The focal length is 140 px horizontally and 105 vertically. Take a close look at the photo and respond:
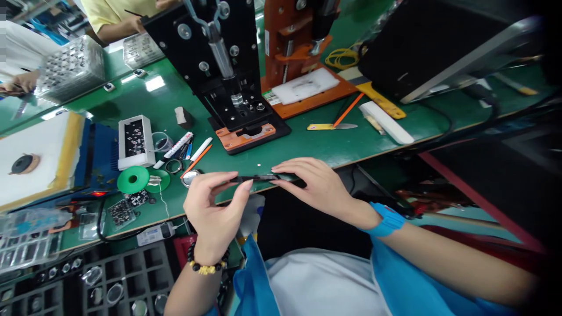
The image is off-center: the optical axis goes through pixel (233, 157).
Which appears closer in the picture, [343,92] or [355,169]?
[343,92]

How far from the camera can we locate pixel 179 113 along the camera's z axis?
1.165ft

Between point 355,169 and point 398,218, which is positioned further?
point 355,169

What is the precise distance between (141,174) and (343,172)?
1.089m

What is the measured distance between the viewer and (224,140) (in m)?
0.302

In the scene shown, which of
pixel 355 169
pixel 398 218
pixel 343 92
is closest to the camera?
pixel 398 218

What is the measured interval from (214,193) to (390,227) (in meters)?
0.262

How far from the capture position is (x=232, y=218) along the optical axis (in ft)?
0.548

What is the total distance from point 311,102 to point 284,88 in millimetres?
76

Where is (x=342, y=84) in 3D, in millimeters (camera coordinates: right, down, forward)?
(230, -204, 288)

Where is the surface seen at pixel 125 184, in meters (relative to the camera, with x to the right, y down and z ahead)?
(-0.214, 0.070, 0.273)

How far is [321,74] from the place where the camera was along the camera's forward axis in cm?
29.1

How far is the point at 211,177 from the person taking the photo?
168mm

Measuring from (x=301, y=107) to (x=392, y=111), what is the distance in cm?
16.0

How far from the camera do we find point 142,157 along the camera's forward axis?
1.076 feet

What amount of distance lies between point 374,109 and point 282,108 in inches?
6.91

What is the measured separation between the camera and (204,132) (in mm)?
356

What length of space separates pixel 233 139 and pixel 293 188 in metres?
0.173

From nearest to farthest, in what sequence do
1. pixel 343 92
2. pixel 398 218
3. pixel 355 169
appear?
pixel 398 218 < pixel 343 92 < pixel 355 169

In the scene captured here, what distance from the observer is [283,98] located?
302 millimetres

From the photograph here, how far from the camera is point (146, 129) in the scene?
0.375 m

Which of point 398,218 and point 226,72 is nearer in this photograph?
point 226,72

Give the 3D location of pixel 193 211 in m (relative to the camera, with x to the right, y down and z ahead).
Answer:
(-0.047, 0.084, 0.162)
